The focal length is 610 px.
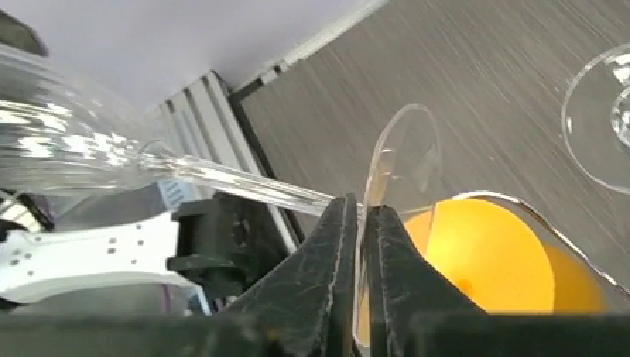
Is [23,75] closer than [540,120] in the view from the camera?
Yes

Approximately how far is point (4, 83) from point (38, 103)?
0.74 inches

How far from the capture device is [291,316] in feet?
0.27

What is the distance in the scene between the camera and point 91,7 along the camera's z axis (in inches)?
28.17

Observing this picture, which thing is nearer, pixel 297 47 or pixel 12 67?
pixel 12 67

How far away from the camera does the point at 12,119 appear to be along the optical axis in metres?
0.20

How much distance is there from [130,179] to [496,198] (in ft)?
1.59

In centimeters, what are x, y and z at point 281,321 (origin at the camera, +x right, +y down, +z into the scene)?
(-0.4, 1.8, 8.1)

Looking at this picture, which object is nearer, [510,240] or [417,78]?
[510,240]

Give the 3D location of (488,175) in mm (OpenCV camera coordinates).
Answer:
(180, -3, 622)

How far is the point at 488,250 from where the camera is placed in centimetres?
24.6

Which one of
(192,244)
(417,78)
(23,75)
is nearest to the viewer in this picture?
(23,75)

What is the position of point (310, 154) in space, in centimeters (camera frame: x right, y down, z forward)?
(-0.4, -2.9, 73.2)

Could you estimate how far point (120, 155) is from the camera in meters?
0.18

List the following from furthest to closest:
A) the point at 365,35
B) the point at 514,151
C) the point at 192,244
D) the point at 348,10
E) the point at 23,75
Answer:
1. the point at 348,10
2. the point at 365,35
3. the point at 514,151
4. the point at 192,244
5. the point at 23,75

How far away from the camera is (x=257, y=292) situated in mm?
92

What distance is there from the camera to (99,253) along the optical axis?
588mm

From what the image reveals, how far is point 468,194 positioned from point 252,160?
10.88 inches

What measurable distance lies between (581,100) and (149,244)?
0.43 m

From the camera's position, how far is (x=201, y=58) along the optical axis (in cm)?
83.3

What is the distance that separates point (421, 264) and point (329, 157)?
617mm

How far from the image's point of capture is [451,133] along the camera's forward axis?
2.164 ft
